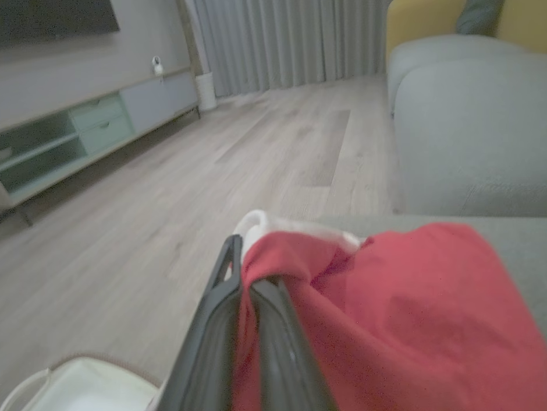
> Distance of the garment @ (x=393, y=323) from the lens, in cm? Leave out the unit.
13.5
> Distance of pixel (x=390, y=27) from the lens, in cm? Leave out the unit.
236.2
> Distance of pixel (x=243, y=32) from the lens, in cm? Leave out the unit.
343.5
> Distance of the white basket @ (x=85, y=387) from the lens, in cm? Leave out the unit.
49.0
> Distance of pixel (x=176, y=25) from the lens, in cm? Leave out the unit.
299.9
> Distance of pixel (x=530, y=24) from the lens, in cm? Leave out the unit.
143.9
